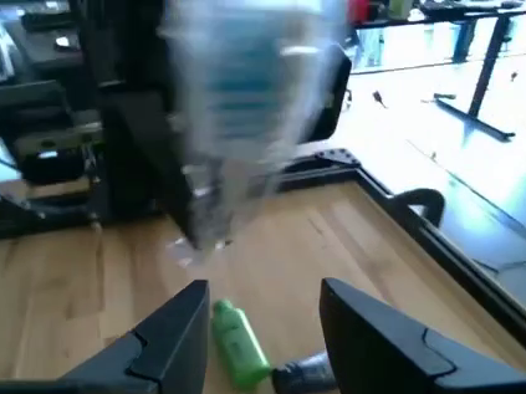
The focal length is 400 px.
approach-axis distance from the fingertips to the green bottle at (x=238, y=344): 22.0 cm
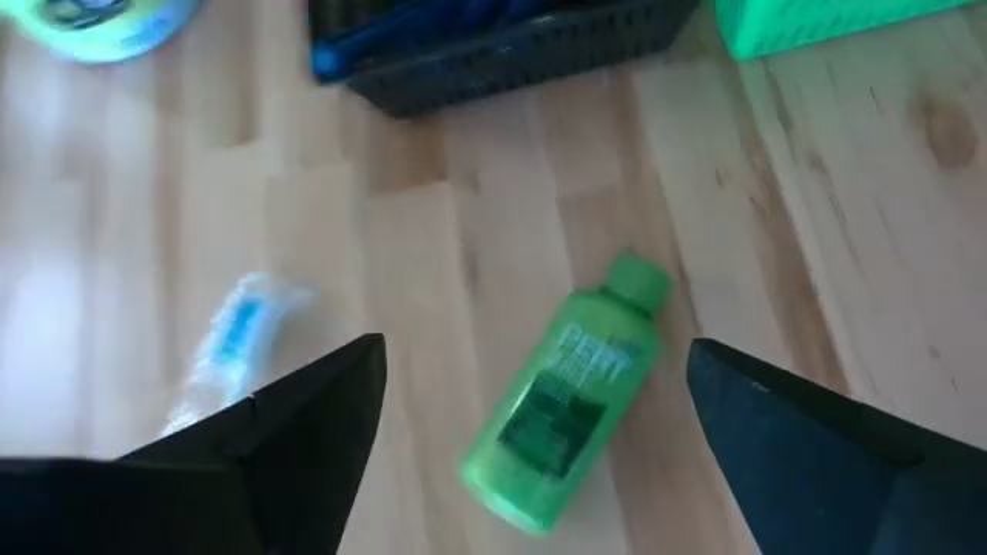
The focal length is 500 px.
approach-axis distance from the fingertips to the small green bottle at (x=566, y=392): 5.5 cm
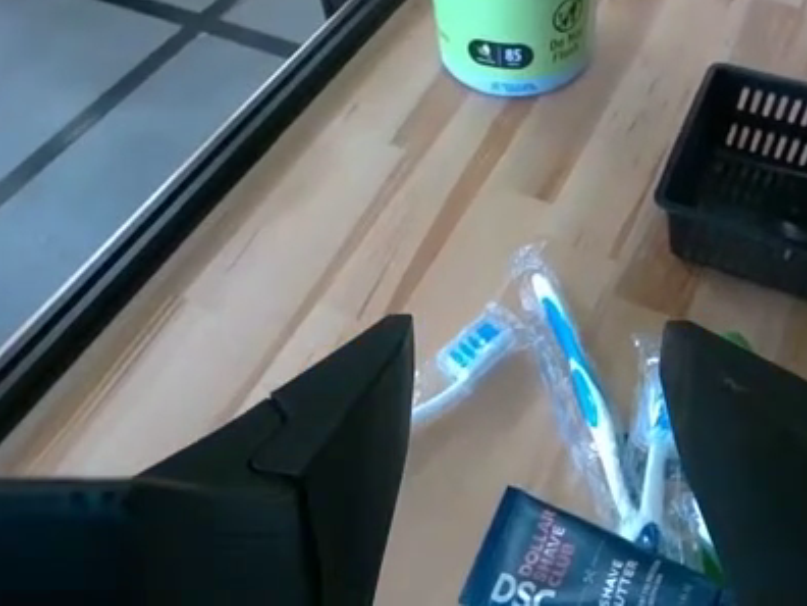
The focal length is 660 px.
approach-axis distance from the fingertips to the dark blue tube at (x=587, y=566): 7.8 cm
